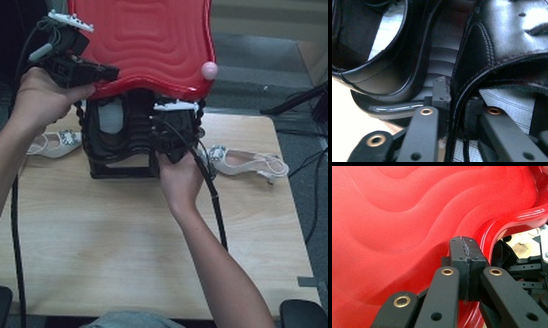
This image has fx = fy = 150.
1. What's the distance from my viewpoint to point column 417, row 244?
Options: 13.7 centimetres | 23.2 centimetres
13.7 centimetres
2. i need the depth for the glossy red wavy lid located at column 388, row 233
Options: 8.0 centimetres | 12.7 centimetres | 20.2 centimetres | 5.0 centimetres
12.7 centimetres
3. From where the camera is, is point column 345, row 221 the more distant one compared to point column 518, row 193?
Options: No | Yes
No
